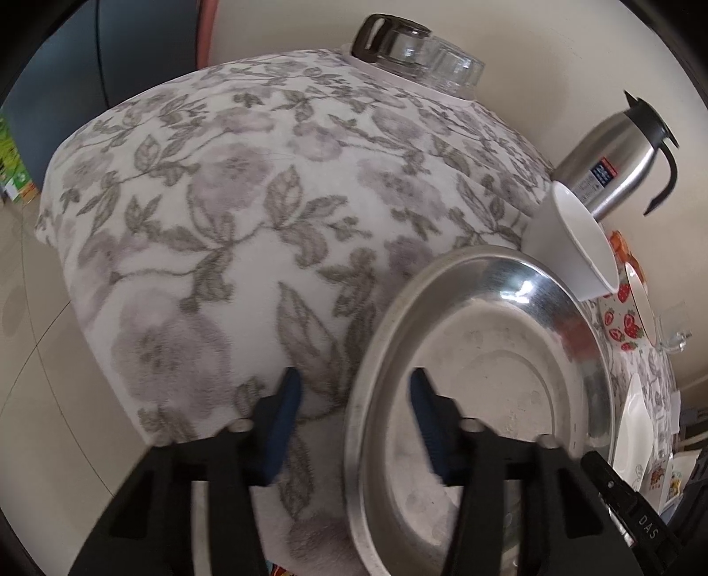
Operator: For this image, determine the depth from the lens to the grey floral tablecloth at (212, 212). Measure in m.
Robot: Somewhere near 0.147 m.
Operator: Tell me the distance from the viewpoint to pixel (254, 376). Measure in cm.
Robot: Its depth is about 11.9 cm.
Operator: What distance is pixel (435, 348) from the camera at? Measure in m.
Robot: 0.150 m from the camera.
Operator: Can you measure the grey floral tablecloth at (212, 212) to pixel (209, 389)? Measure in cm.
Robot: Best guess: 10.5 cm.
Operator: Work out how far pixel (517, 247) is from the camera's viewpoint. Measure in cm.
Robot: I'd estimate 21.5 cm.
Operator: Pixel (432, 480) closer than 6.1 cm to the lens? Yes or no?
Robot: no
